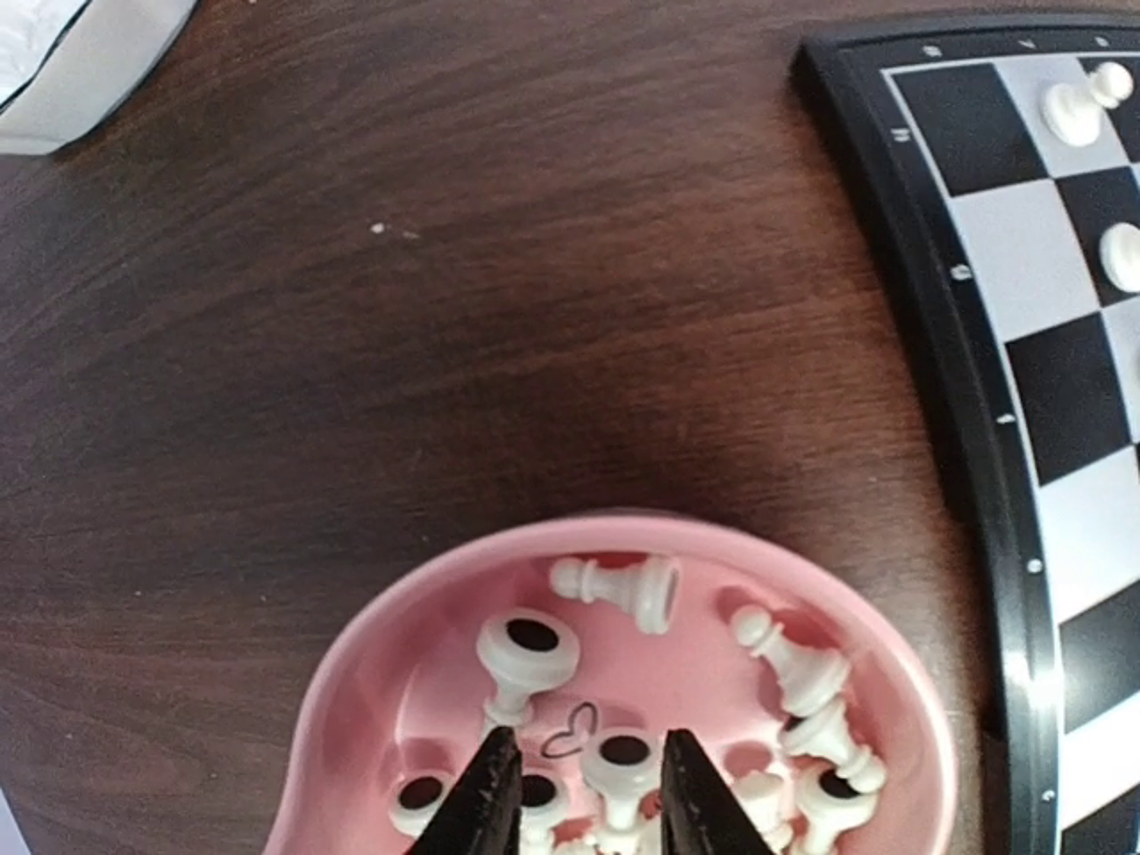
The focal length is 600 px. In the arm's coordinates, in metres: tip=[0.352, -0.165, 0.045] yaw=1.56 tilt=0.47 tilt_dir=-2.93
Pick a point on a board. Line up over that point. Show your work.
Board: pixel (987, 214)
Where the gripper would land: (605, 704)
Offset right in the picture ≈ 0.082 m
Offset up in the picture ≈ 0.103 m
Picture right, in the arm's axes = (cos(yaw), sin(yaw)) = (cos(1.56), sin(1.56)) = (0.011, 1.000)
Picture up, in the arm's axes = (-sin(yaw), cos(yaw)) = (-1.000, 0.011)
Move = offset right × picture right + offset up × picture up = 0.082 × (0.011, 1.000) + 0.103 × (-1.000, 0.011) = (-0.102, 0.083) m
Target = tip + move = (0.352, -0.165) + (-0.102, 0.083) = (0.250, -0.082) m
Distance to move = √((-0.102)² + 0.083²) = 0.132 m
Already lined up (within 0.02 m)? 0.132 ≥ 0.02, so no
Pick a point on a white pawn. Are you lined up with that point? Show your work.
White pawn: pixel (813, 675)
Where the gripper would land: (605, 704)
Offset right in the picture ≈ 0.040 m
Offset up in the picture ≈ 0.010 m
Picture right, in the arm's axes = (cos(yaw), sin(yaw)) = (cos(1.56), sin(1.56)) = (0.011, 1.000)
Picture up, in the arm's axes = (-sin(yaw), cos(yaw)) = (-1.000, 0.011)
Move = offset right × picture right + offset up × picture up = 0.040 × (0.011, 1.000) + 0.010 × (-1.000, 0.011) = (-0.010, 0.040) m
Target = tip + move = (0.352, -0.165) + (-0.010, 0.040) = (0.342, -0.125) m
Distance to move = √((-0.010)² + 0.040²) = 0.041 m
Lined up (within 0.02 m)? 0.041 ≥ 0.02, so no
